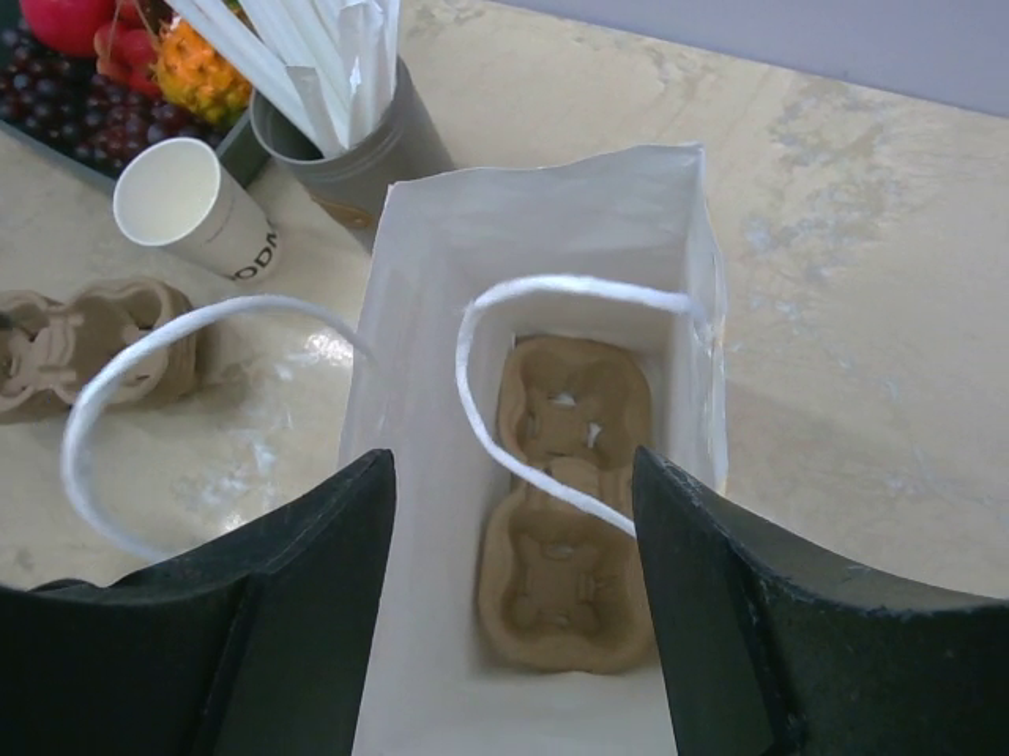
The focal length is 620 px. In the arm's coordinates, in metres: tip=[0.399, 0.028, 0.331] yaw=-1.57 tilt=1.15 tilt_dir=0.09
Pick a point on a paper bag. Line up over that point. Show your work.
Paper bag: at (621, 216)
Going straight down, the gripper lands at: (592, 521)
Error right in the picture ~ 0.028 m
Error up in the picture ~ 0.112 m
Picture right, in the arm's axes = (cos(yaw), sin(yaw)) = (cos(-1.57), sin(-1.57)) = (0.001, -1.000)
Picture up, in the arm's axes = (-sin(yaw), cos(yaw)) = (1.000, 0.001)
Move = error right * picture right + error up * picture up = 0.028 * (0.001, -1.000) + 0.112 * (1.000, 0.001) = (0.112, -0.028) m
New position = tip + move = (0.399, 0.028) + (0.112, -0.028) = (0.511, 0.000) m
Distance to move = sqrt(0.112**2 + (-0.028)**2) = 0.115 m
Lined up before the move (within 0.02 m)? 0.115 >= 0.02, so no
